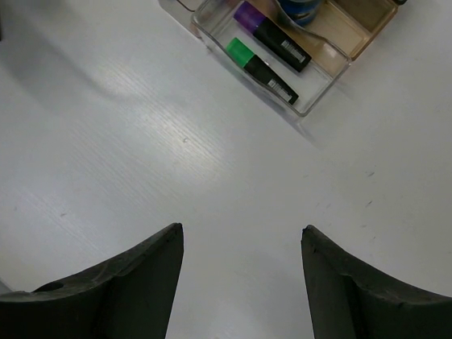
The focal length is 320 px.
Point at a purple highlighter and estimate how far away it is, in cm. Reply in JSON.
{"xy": [255, 22], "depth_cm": 37.3}
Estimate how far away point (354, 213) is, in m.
0.394
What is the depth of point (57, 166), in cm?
38.5
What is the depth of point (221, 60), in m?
0.392
